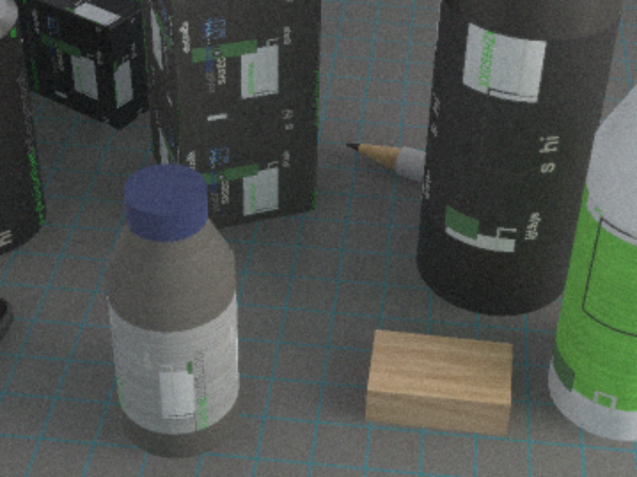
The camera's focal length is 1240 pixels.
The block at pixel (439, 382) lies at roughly 52 centimeters from the camera.
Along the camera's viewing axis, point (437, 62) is 53 centimeters out.
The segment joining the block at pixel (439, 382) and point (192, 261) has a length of 13 centimeters.
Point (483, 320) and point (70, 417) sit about 19 centimeters from each other.
